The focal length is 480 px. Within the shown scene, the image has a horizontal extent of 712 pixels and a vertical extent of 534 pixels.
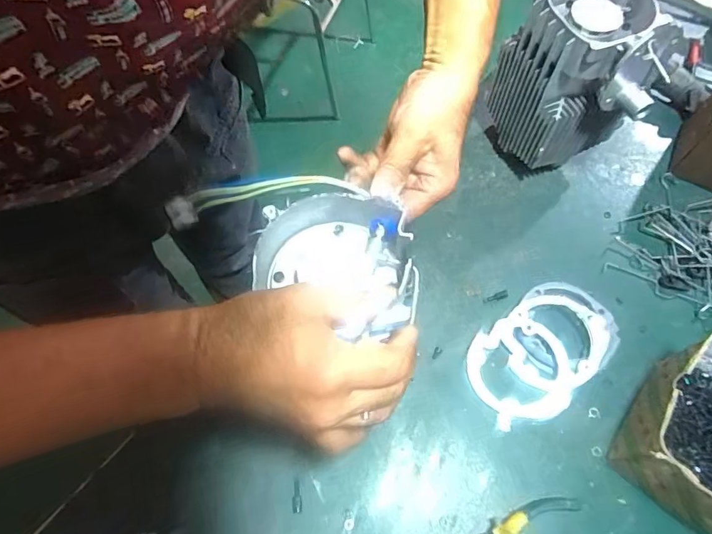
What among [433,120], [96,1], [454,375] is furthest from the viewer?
[454,375]

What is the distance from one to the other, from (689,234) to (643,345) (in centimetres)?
17.0

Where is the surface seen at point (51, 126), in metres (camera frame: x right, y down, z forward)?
(-0.150, -0.069, 0.247)

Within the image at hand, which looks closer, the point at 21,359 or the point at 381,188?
the point at 21,359

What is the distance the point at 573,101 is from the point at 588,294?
0.217 m

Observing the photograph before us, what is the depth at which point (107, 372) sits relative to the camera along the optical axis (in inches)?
9.65

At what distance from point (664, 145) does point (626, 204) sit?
128 mm

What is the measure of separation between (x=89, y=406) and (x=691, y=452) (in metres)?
0.512

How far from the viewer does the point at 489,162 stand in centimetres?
63.1

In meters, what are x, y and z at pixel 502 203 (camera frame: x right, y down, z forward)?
(0.193, -0.083, 0.614)

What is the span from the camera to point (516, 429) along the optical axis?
47.7cm

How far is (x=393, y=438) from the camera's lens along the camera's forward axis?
1.564 feet

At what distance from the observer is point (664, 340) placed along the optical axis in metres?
0.520

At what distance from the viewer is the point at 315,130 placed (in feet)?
5.701

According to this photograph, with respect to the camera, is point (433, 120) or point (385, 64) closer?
point (433, 120)

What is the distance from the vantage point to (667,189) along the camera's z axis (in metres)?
0.611

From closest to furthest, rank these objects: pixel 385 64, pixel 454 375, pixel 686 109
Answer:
pixel 454 375
pixel 686 109
pixel 385 64

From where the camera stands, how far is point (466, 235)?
1.927 ft

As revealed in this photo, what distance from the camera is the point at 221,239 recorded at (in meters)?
0.883

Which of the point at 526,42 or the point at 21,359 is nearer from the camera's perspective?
the point at 21,359

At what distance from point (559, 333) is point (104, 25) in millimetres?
493

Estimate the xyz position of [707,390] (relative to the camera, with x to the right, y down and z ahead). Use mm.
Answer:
(362, 127, 466)

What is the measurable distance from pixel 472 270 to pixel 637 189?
0.264 meters
